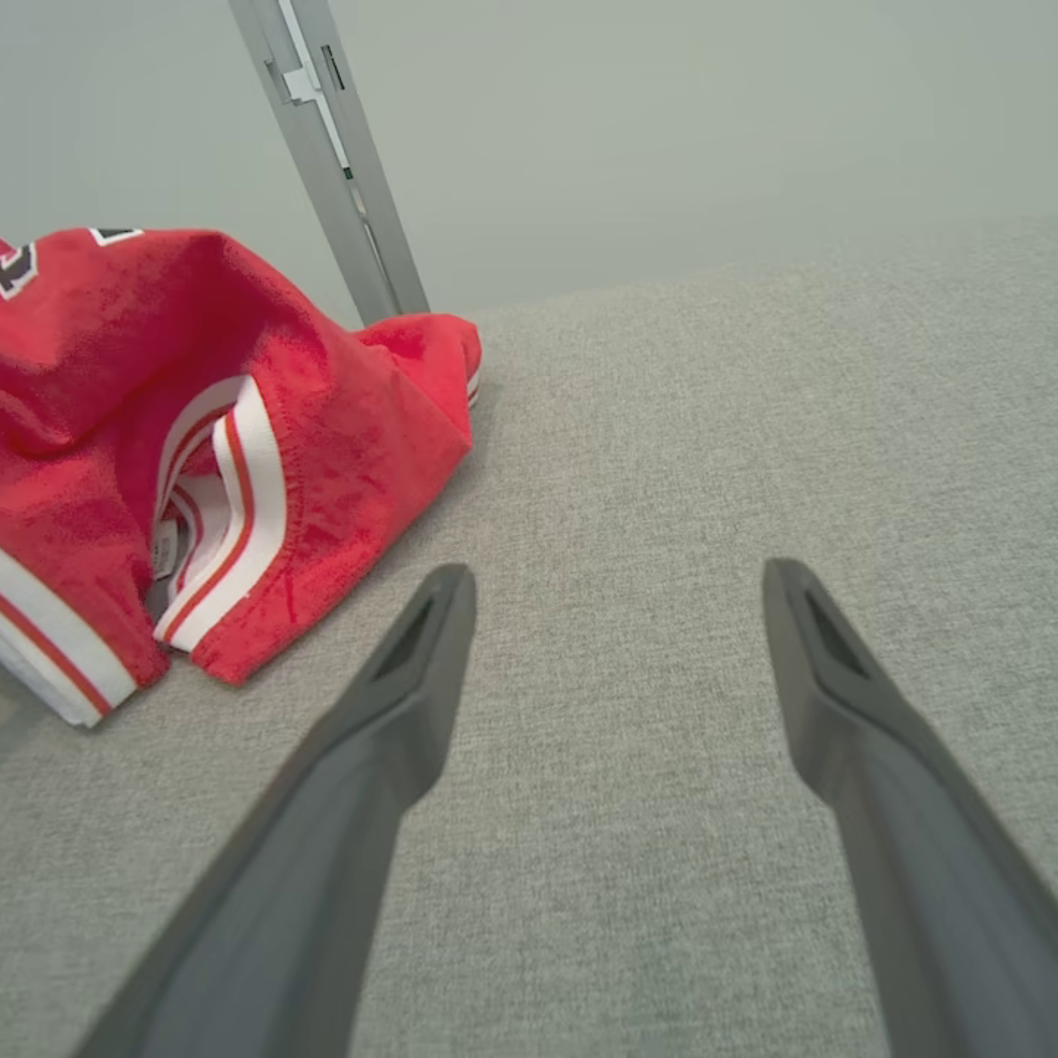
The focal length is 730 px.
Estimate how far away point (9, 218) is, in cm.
67.7
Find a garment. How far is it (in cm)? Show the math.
Pixel: (163, 406)
Edge pixels: (154, 679), (170, 231)
Apparent span = sqrt((170 - 154)^2 + (679 - 231)^2) = 448 px
True span: about 14.0 cm
Distance = focal length * true span / apparent span = 730 * 14.0 / 448 = 22.8 cm
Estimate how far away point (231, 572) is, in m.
0.23
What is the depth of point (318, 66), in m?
0.62
